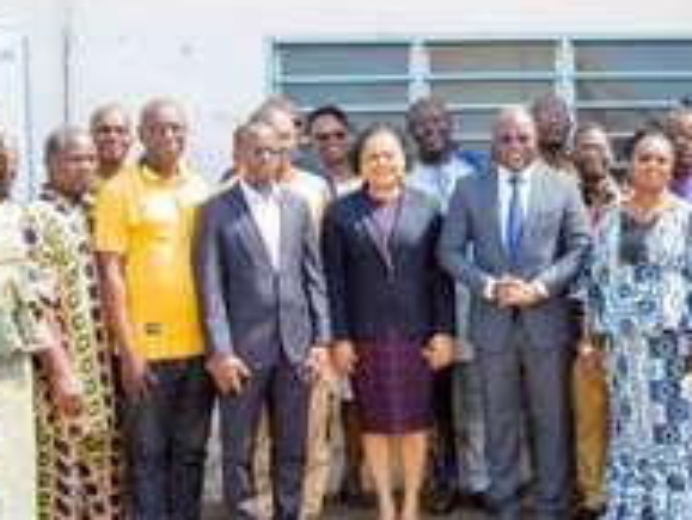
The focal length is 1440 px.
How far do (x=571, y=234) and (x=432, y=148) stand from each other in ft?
2.96

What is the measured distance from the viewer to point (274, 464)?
5.67 meters

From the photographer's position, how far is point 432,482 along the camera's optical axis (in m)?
6.40

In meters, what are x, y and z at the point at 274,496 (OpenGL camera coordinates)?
(-0.26, -0.91, -5.69)

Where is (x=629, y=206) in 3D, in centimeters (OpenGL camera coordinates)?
(104, 20, -525)

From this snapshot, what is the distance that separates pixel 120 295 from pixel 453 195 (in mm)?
1262

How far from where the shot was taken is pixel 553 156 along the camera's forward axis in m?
6.01

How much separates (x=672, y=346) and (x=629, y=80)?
2094mm

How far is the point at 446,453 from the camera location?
6.33 metres

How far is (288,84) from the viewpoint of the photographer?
7159 mm

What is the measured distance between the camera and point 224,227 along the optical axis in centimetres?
541

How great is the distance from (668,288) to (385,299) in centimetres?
110

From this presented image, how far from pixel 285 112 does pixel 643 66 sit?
7.01ft

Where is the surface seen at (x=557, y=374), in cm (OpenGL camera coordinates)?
(81, -44, -551)

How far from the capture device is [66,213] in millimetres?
5501

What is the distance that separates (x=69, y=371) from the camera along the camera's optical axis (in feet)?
17.7

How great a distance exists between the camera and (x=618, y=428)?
5370mm

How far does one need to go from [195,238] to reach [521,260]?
1194mm
